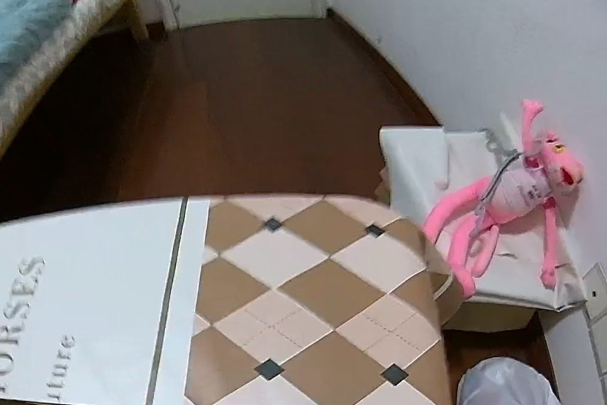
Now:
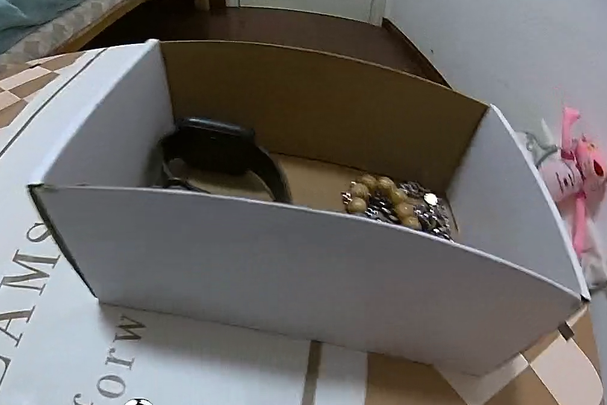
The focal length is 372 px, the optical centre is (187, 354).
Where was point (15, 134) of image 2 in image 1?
out of view
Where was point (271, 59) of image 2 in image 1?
out of view
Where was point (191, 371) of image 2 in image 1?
out of view
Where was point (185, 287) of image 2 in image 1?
out of view
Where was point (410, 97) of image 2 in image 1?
out of view
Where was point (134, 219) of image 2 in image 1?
out of view
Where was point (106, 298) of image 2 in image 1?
out of view
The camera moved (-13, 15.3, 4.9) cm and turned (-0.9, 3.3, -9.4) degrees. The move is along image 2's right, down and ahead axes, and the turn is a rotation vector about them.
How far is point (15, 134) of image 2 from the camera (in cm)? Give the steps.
Same point in image 1: out of view, so can't triangulate
Depth by eye ≈ 23.0 cm
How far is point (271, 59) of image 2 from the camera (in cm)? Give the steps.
Same point in image 1: out of view, so can't triangulate
Depth by eye ≈ 13.3 cm
